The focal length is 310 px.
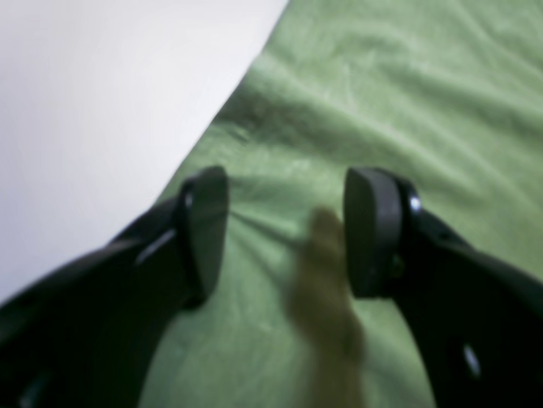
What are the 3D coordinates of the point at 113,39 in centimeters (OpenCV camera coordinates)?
(-6.7, -6.9, 13.4)

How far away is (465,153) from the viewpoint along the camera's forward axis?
15.5cm

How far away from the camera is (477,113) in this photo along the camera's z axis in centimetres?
16.0

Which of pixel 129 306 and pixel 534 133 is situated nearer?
pixel 129 306

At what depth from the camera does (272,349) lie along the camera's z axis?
0.122 m

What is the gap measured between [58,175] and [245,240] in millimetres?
75

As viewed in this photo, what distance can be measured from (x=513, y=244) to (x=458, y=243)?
4.39 inches

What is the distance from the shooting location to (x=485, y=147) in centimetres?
15.8

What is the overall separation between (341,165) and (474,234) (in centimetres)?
7.7

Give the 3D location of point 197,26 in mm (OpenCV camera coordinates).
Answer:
(-34, -82, 145)

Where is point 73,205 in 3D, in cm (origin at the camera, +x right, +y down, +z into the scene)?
(-7.3, 0.1, 11.8)

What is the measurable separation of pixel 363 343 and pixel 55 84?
162mm

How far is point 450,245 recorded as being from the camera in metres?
0.072

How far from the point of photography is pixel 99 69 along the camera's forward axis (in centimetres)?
13.0

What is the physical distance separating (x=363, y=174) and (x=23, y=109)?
12.9cm

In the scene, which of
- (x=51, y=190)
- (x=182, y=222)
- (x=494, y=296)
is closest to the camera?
(x=494, y=296)

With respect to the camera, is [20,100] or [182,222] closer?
[182,222]

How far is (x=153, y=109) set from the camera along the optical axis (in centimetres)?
13.3

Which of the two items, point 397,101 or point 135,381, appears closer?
point 135,381

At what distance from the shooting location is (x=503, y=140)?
160 mm

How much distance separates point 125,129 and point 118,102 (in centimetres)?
1.2

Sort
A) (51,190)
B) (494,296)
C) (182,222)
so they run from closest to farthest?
(494,296)
(182,222)
(51,190)

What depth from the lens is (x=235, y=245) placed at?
0.133m
